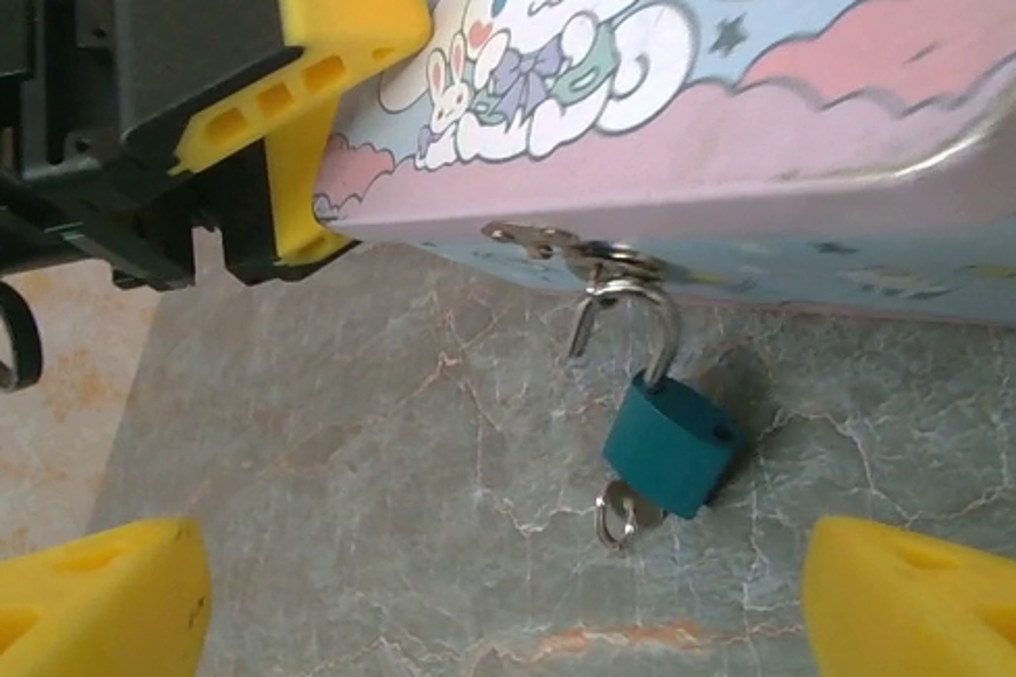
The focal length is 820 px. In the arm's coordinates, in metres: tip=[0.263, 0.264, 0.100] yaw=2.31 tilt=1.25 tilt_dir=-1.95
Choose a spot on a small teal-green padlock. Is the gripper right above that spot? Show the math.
Small teal-green padlock: at (672, 445)
Where the gripper would land: (901, 620)
Error right in the image ~ -0.026 m
Error up in the image ~ 0.033 m
Image right, in the arm's axes = (cos(yaw), sin(yaw)) = (cos(2.31), sin(2.31)) = (-0.674, 0.739)
Image up, in the arm's axes = (-sin(yaw), cos(yaw)) = (-0.739, -0.674)
Move = error right * image right + error up * image up = -0.026 * (-0.674, 0.739) + 0.033 * (-0.739, -0.674) = (-0.007, -0.041) m
Goal = tip + move = (0.263, 0.264) + (-0.007, -0.041) = (0.256, 0.223) m
Distance to move = sqrt((-0.007)**2 + (-0.041)**2) = 0.042 m
Lined up (within 0.02 m)? 0.042 >= 0.02, so no
